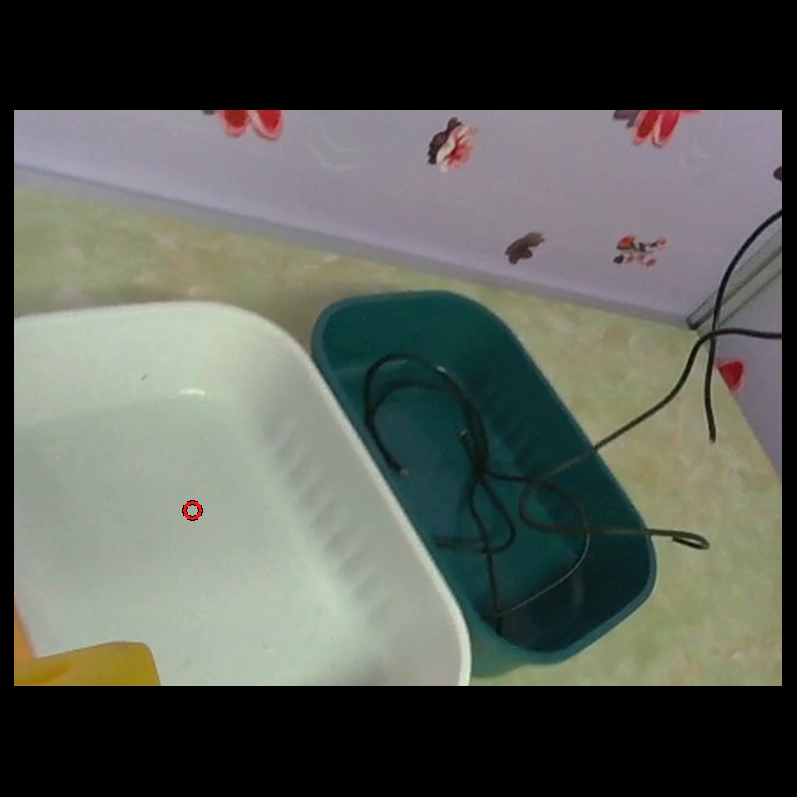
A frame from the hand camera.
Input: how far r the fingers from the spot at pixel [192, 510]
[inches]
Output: 11.8 inches
